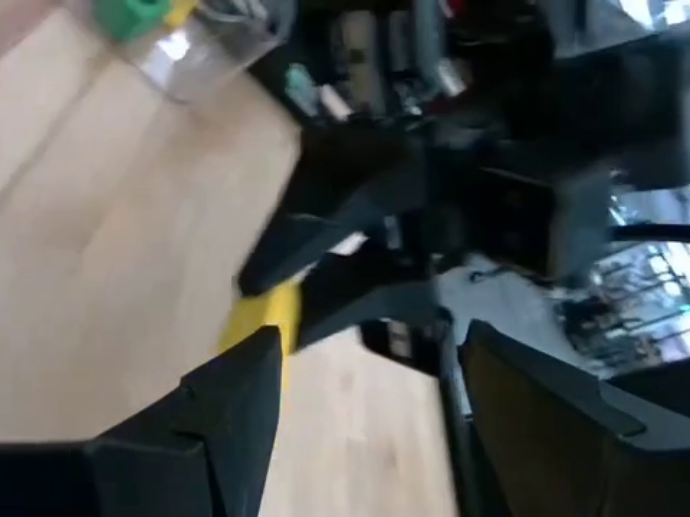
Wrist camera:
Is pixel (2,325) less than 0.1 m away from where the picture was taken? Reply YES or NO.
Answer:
NO
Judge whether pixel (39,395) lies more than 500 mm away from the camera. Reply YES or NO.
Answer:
NO
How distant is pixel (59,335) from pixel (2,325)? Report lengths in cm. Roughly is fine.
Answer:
They're about 3 cm apart.
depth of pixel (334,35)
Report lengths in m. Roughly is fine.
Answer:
Its depth is about 0.19 m.
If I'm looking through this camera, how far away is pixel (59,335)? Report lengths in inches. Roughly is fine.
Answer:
Estimated at 9 in.
